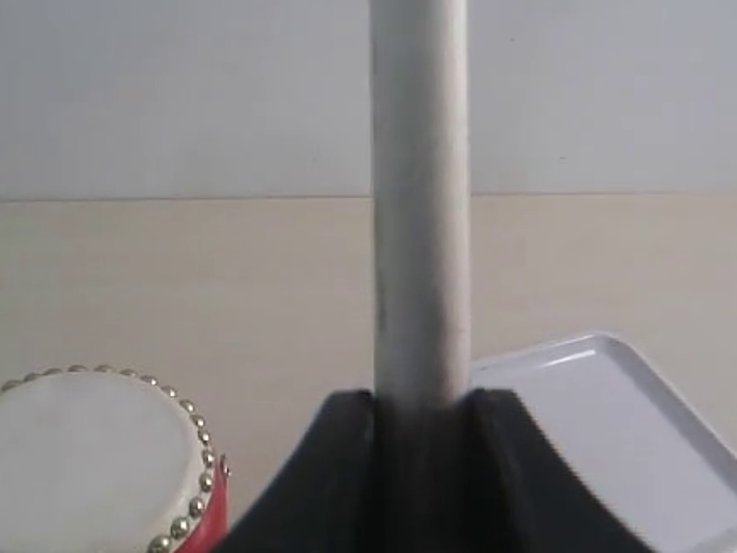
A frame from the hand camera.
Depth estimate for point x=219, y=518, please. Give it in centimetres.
40.8

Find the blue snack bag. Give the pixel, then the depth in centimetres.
not visible

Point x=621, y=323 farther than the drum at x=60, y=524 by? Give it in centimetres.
32.3

